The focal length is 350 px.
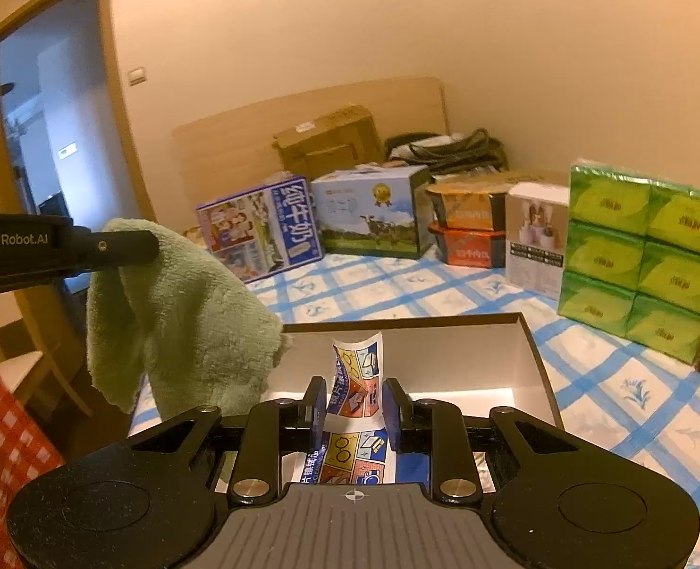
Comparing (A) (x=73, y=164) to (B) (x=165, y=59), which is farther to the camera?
(A) (x=73, y=164)

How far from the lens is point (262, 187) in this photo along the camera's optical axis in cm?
81.1

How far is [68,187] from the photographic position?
2.122 m

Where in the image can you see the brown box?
[540, 352]

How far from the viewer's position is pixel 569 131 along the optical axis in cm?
97.2

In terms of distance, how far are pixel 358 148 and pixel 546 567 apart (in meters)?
1.497

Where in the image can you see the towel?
(180, 315)

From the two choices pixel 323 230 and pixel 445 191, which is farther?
pixel 323 230

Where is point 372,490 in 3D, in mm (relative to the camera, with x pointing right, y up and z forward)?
(4, -41, 62)

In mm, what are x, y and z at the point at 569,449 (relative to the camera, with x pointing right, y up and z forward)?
(52, -38, 64)

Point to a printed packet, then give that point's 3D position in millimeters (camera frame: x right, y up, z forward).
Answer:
(357,376), at (3, -39, 145)

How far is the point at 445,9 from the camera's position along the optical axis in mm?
1262

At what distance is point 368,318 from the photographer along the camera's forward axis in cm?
62.7

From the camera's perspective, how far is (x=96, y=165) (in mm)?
2132

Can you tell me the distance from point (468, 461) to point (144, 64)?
185.3cm

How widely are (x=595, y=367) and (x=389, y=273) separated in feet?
1.574

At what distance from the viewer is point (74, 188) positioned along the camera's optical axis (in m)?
2.143

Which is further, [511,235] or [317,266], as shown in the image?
[317,266]

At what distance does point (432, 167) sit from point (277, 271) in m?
0.727

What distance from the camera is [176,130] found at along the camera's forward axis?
4.399ft
